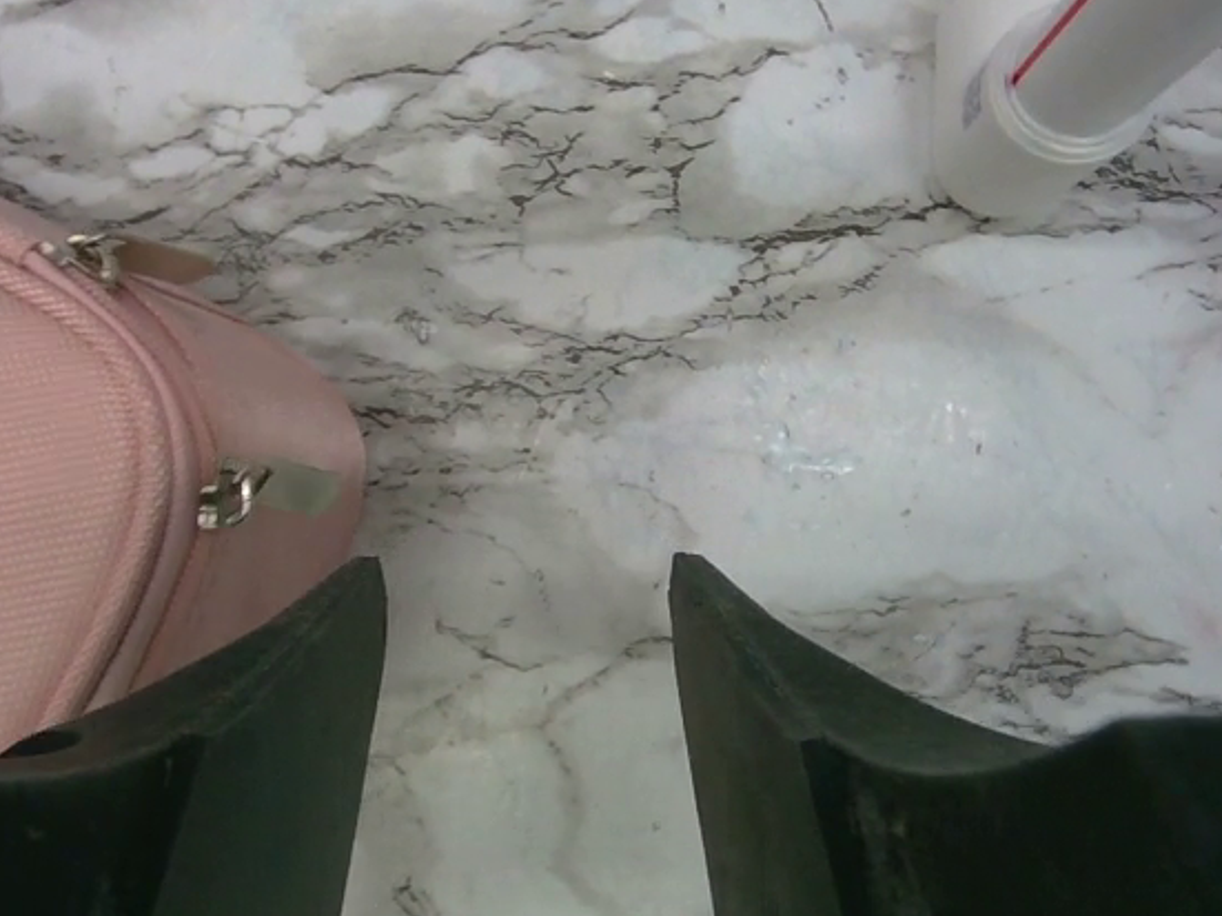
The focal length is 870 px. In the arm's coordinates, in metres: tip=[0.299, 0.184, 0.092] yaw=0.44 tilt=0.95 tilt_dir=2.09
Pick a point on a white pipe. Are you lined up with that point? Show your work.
White pipe: pixel (1054, 63)
Where the gripper would land, going straight down: (572, 559)
Error right in the image: about 0.096 m
Error up in the image: about 0.091 m
Image right, in the arm's axes = (cos(yaw), sin(yaw)) = (cos(0.44), sin(0.44)) = (0.905, 0.426)
Image up, in the arm's axes = (-sin(yaw), cos(yaw)) = (-0.426, 0.905)
Move = error right * image right + error up * image up = 0.096 * (0.905, 0.426) + 0.091 * (-0.426, 0.905) = (0.048, 0.123) m
New position = tip + move = (0.299, 0.184) + (0.048, 0.123) = (0.347, 0.307) m
Distance to move = sqrt(0.048^2 + 0.123^2) = 0.132 m
Lined up (within 0.02 m)? 0.132 >= 0.02, so no
